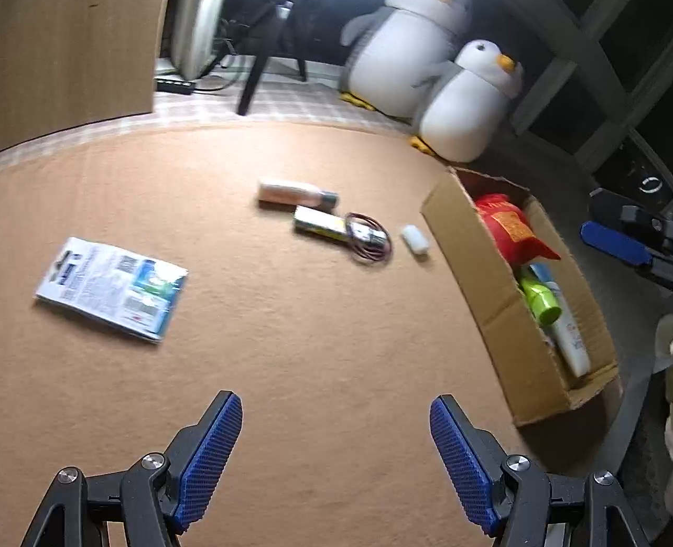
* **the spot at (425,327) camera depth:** 260 mm
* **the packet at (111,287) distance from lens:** 179 mm
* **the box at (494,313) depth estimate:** 261 mm
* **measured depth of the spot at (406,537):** 155 mm
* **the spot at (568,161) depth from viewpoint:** 1078 mm
